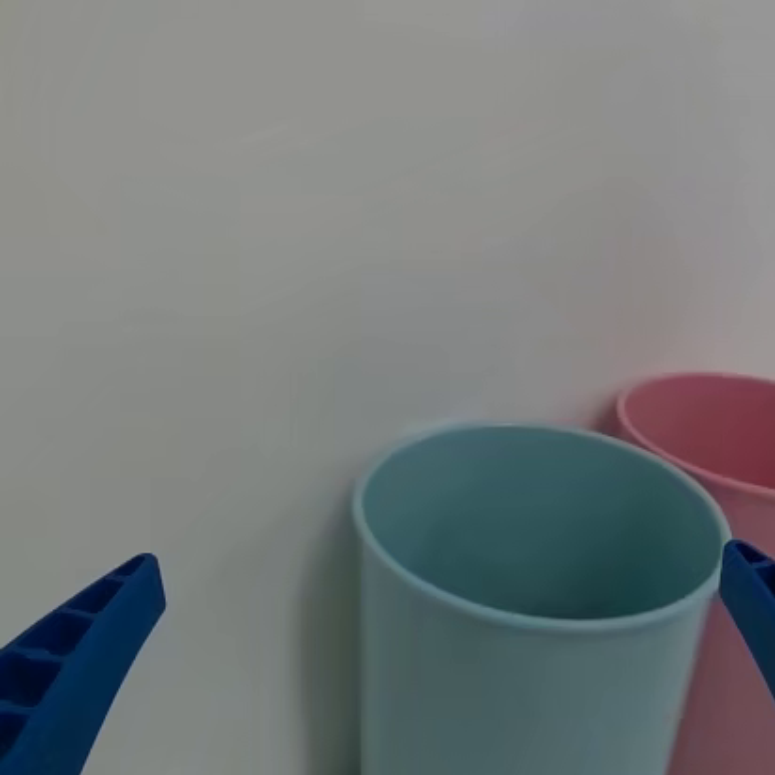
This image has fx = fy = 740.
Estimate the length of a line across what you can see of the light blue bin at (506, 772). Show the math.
Actual size ≈ 14.2 cm
Edge pixels: (362, 692), (685, 692)
Apparent size = 685 - 362 = 323 px
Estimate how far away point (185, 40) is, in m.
0.274
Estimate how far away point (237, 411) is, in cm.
32.9
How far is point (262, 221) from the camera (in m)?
0.310
